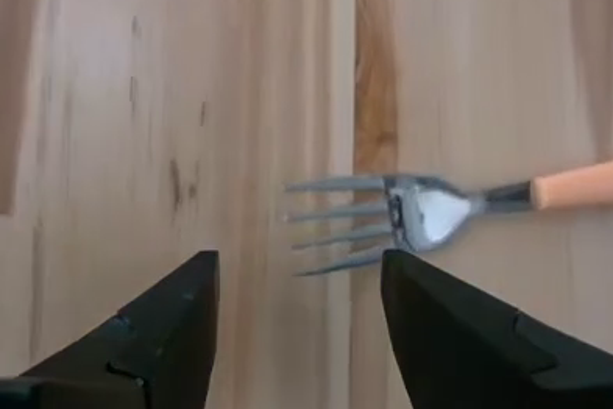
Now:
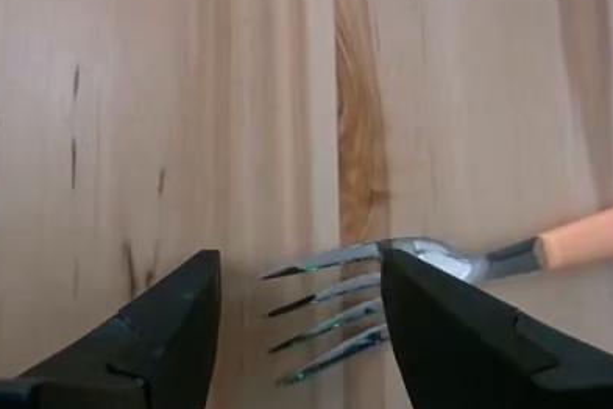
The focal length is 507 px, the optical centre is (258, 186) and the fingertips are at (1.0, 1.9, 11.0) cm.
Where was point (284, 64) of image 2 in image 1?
[310, 24]
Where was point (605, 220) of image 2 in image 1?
[601, 172]
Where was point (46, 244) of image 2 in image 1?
[110, 158]
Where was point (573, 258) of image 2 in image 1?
[566, 202]
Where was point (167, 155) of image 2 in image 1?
[208, 93]
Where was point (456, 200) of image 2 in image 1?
[457, 144]
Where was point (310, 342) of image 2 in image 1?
[323, 248]
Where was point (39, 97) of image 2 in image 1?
[106, 44]
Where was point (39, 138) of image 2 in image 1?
[105, 75]
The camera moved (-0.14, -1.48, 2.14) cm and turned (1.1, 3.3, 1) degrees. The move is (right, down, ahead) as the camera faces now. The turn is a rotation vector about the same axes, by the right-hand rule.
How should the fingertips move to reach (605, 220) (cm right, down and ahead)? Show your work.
Match in image 1: (601, 172)
Lens distortion: small
Corrected for the turn = (601, 172) rotated by (-1.1, -3.3, -1) degrees = (560, 177)
Shift in x = 560 - 605 = -45 px
Pixels from centre = 560 - 258 = 302 px
Depth = (focal length * move right - pixels from centre * move ahead) / shift = (507 * (-0.14) - 302 * 2.14) / (-45) = (-70.98 - 646.28) / (-45) = -717.26 / (-45) = 15.9 cm
Right of the camera = (x - centre x) * depth / focal length = (605 - 258) * 15.9 / 507 = 10.9 cm
Down from the camera = (y - centre y) * depth / focal length = (220 - 186) * 15.9 / 507 = 1.1 cm
From the fingertips = (right, down, depth) - fingertips = (10.9, 1.1, 15.9) - (1.0, 1.9, 11.0) = (9.9, -0.8, 4.9) cm
Between the fingers? no
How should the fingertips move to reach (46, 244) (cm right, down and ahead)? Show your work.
Match in image 1: (110, 158)
Lens distortion: small
Corrected for the turn = (110, 158) rotated by (-1.1, -3.3, -1) degrees = (77, 170)
Shift in y = 170 - 244 = -74 px
Pixels from centre = 170 - 186 = -16 px
Depth = (focal length * move down - pixels from centre * move ahead) / shift = (507 * (-1.48) - (-16) * 2.14) / (-74) = (-750.36 - (-34.24)) / (-74) = -716.12 / (-74) = 9.7 cm
Right of the camera = (x - centre x) * depth / focal length = (46 - 258) * 9.7 / 507 = -4.1 cm
Down from the camera = (y - centre y) * depth / focal length = (244 - 186) * 9.7 / 507 = 1.1 cm
From the fingertips = (right, down, depth) - fingertips = (-4.1, 1.1, 9.7) - (1.0, 1.9, 11.0) = (-5.1, -0.8, -1.3) cm
Between the fingers? no
